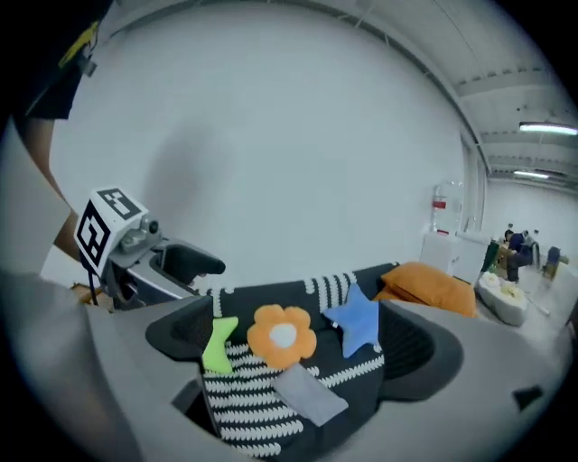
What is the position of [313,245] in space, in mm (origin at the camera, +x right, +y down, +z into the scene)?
(126, 86, 707)

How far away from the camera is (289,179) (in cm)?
61.5

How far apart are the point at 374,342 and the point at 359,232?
1.995ft

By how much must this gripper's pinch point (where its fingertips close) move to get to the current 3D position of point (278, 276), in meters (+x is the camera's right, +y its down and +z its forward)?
(-0.052, 0.193, 0.586)

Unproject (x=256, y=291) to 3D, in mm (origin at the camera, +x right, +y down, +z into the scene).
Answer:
(-169, 308, 640)

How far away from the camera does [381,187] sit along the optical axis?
73.9 centimetres

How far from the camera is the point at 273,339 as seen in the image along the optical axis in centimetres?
53.1

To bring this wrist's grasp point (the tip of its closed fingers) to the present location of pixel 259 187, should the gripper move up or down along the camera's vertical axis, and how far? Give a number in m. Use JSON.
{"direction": "up", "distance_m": 0.244}

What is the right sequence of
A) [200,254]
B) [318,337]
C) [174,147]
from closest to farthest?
[200,254]
[174,147]
[318,337]

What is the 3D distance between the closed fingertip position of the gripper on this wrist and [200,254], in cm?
15.8

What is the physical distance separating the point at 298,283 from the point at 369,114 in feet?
3.634

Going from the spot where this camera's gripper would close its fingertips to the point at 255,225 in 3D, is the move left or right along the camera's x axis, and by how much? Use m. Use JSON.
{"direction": "left", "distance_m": 0.154}

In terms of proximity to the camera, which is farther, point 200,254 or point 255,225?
point 255,225

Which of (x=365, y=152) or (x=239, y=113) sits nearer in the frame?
(x=239, y=113)

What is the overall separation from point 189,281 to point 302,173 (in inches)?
23.85

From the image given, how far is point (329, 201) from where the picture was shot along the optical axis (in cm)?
68.0

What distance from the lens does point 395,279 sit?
65.5 cm

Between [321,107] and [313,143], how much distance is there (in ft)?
0.747

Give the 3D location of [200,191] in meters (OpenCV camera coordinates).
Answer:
(-0.400, -0.169, 0.535)

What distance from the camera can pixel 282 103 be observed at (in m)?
0.526

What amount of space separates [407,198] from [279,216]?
94.6 centimetres

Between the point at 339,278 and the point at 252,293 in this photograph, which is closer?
the point at 252,293

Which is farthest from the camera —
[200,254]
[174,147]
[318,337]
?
[318,337]

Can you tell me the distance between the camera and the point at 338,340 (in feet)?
1.930

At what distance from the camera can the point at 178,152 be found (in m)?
0.473

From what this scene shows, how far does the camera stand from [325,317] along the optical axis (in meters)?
0.679

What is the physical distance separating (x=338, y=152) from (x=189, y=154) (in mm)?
724
